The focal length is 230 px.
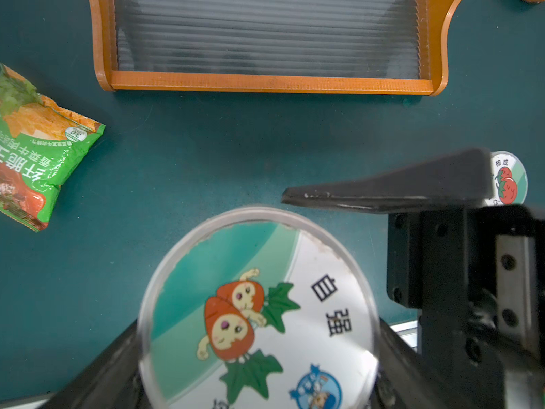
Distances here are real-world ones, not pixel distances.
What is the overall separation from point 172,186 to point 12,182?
0.547ft

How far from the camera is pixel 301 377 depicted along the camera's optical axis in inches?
2.61

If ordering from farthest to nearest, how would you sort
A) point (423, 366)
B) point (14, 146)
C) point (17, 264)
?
1. point (17, 264)
2. point (14, 146)
3. point (423, 366)

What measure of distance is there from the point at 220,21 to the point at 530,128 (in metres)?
0.567

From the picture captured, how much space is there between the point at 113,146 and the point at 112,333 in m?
0.237

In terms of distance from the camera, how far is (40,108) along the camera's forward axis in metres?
0.247

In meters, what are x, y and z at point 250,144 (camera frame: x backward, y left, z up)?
(-0.334, 0.033, 0.084)

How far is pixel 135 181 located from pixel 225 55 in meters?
0.209

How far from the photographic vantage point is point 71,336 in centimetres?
29.2

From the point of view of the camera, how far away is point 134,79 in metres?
0.278

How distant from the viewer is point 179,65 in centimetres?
30.4

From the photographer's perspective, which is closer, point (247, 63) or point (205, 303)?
point (205, 303)

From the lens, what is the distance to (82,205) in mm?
289

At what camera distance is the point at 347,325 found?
6.9 cm

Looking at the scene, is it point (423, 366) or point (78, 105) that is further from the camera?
point (78, 105)

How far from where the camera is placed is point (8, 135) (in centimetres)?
23.3

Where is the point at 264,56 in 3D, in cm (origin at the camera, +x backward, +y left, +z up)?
(-33.0, 1.2, 20.3)

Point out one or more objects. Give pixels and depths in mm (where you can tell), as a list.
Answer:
- orange-brown stepped shelf [269, 83]: 320 mm
- seed container [258, 311]
- green snack packet [25, 152]: 237 mm
- tomato-lidded jar [508, 180]: 321 mm
